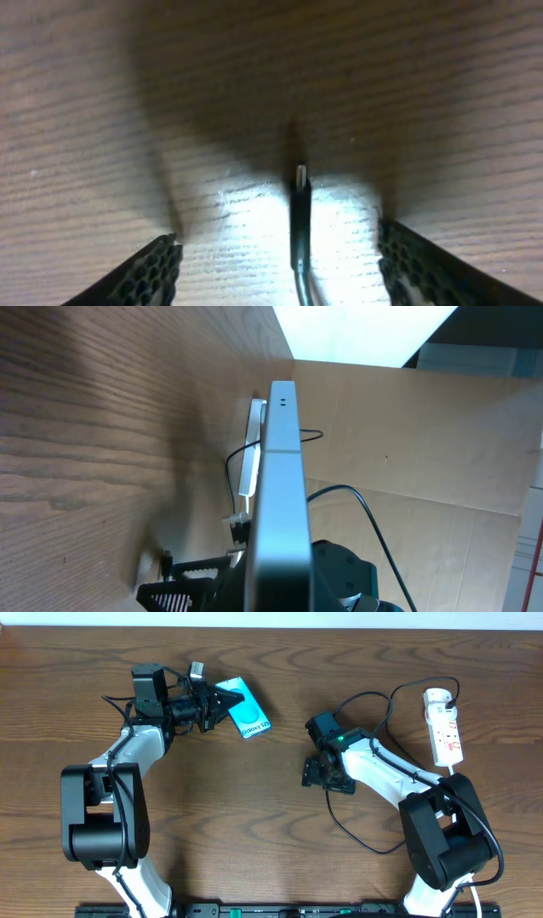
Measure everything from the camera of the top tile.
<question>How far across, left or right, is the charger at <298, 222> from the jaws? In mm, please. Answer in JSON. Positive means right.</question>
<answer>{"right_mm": 10}</answer>
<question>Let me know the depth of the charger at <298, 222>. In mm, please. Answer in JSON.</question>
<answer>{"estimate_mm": 88}</answer>
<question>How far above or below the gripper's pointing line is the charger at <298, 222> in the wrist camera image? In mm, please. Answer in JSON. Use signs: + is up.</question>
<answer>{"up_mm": 14}</answer>
